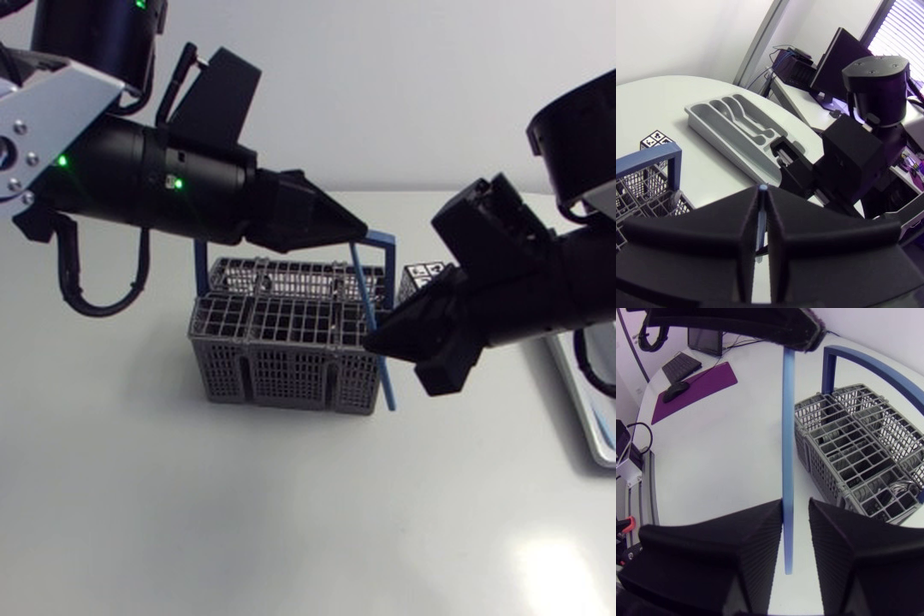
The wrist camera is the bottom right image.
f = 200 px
Between the spot at pixel (700, 433) and the spot at pixel (667, 484), which is further from where the shot was taken?
the spot at pixel (700, 433)
Depth estimate for the spot at pixel (692, 478), please. (in centimetres) Round it.
41 cm
How far is the spot at pixel (899, 428) from me, looking through this camera? (in centimetres) Round it.
23 cm
40 cm: is the spot at pixel (714, 375) farther than that from the camera? (Y/N)
Y
Find the distance between the spot at pixel (709, 339) and the camera. (in centimetres) Round it.
83 cm
dist the spot at pixel (860, 534) to the spot at pixel (714, 375)? (in centimetres) Round it.
80 cm
